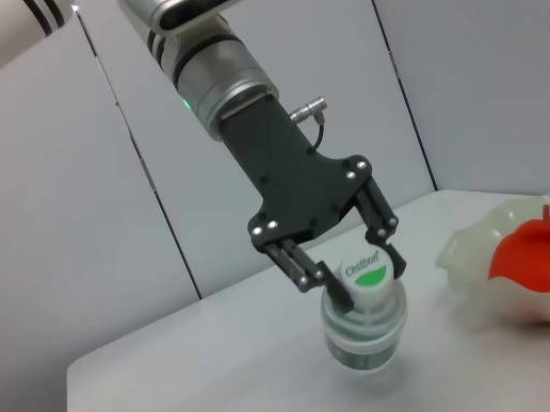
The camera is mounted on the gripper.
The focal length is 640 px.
How much extra depth does the point at (x=75, y=184) have over the point at (x=516, y=306)? 40 centimetres
So how far away from us is the point at (x=120, y=301) in this picture? 90 centimetres
Camera-to-point at (x=383, y=62) range? 97 centimetres
If I'm looking through this camera, how far away is the point at (x=388, y=162)? 99 centimetres
What is the distance between the camera and the point at (x=106, y=181)? 88 centimetres
Along the viewing direction, how far away is the point at (x=180, y=407)? 60 centimetres
The point at (x=388, y=162) is how far from the point at (x=180, y=407)? 53 centimetres
Estimate the distance that separates the point at (x=120, y=301) and the point at (x=383, y=62). 52 centimetres
